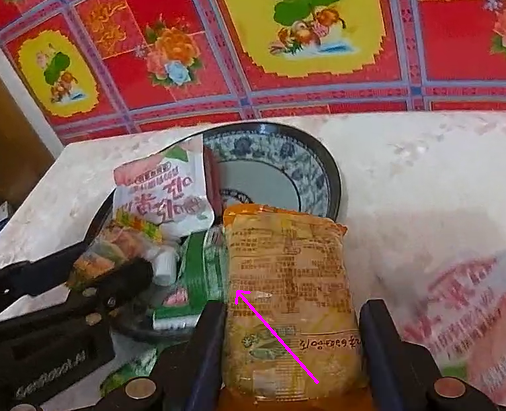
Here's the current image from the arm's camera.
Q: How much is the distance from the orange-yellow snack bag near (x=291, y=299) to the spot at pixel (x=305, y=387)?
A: 1.1 inches
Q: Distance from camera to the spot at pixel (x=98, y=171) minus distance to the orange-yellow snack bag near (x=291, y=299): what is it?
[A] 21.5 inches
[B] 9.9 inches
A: [B]
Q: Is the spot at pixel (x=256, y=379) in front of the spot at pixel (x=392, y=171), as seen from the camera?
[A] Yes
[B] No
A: [A]
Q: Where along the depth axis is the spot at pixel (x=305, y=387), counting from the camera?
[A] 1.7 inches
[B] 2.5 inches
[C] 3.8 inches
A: [C]
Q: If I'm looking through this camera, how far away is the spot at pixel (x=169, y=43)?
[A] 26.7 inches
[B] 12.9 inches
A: [B]
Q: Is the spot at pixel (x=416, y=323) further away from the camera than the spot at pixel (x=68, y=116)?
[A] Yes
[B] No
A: [B]
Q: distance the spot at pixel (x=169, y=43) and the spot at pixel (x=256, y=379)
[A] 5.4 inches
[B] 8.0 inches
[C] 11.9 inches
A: [C]
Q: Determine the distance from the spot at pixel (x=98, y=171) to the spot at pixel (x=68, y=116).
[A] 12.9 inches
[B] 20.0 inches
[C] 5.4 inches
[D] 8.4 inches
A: [C]
